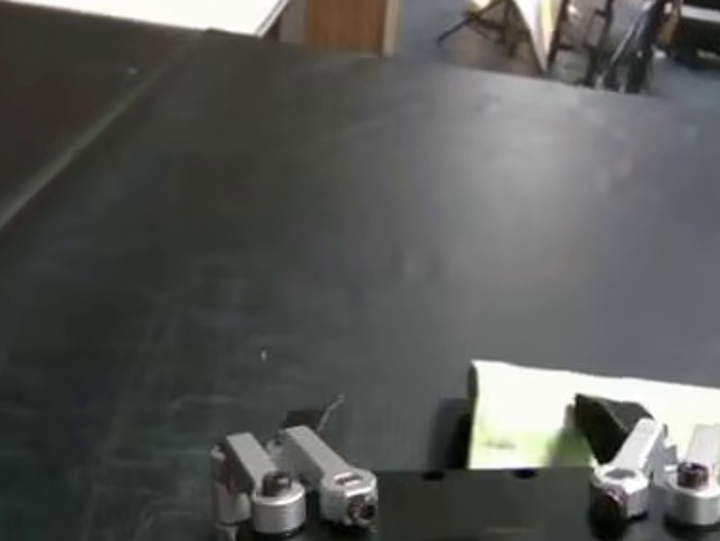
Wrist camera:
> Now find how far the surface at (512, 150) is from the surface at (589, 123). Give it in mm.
roughly 98mm
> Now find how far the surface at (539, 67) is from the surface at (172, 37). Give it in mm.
roughly 2796mm
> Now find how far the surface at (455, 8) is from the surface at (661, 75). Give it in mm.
roughly 1300mm
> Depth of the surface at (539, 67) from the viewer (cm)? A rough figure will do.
roughly 301cm
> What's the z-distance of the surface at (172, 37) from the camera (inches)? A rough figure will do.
roughly 21in
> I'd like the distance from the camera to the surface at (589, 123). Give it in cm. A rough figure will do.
roughly 48cm
